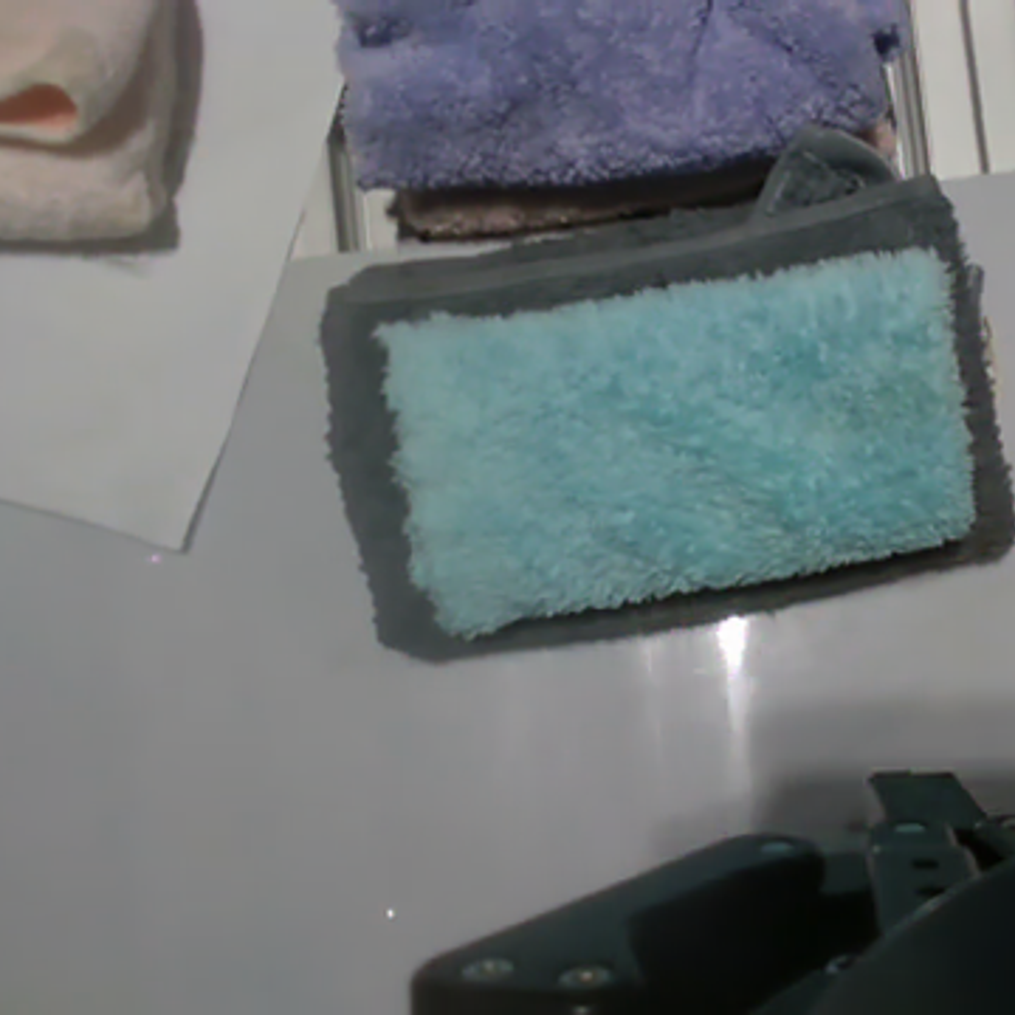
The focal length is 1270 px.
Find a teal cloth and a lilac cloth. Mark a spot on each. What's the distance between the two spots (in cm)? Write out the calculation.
Teal cloth: at (686, 438), depth ≈ 32.7 cm
Lilac cloth: at (517, 94), depth ≈ 35.3 cm
Difference in the image plane ≈ 10.7 cm
Depth difference = 35.3 − 32.7 = 2.6 cm
Distance = √(difference in the image plane² + depth difference²) = √(10.7² + 2.6²) = 11.0 cm
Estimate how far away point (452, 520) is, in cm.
32.9
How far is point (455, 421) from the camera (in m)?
0.323
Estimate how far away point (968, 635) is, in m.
0.396
